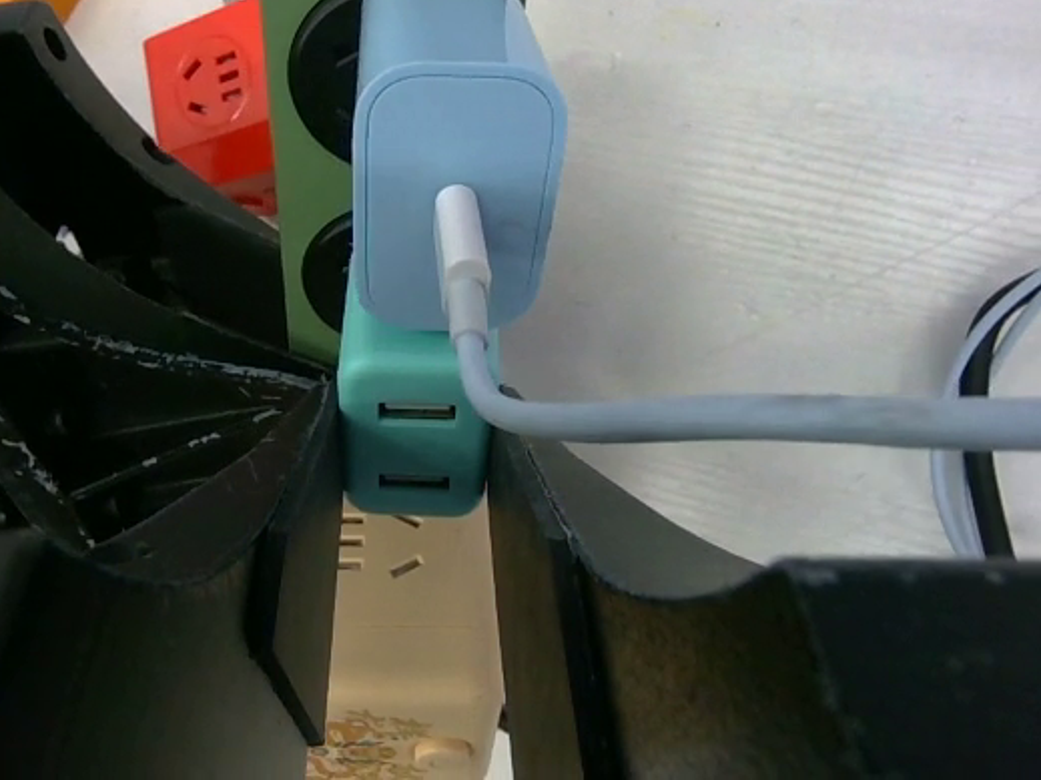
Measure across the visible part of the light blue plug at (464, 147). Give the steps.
True span ~ 2.9 cm
Endpoints: (353, 146), (562, 149)
Span in the image = sqrt((562 - 353)**2 + (149 - 146)**2) = 209 px
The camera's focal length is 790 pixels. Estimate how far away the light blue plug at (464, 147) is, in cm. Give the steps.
Distance = focal length * true span / span in the image = 790 * 2.9 / 209 = 11.0 cm
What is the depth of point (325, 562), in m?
0.109
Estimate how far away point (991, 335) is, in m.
0.226
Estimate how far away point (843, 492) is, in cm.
24.2
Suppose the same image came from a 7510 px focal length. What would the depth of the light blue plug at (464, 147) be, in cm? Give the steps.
Distance = focal length * true span / span in the image = 7510 * 2.9 / 209 = 104.2 cm
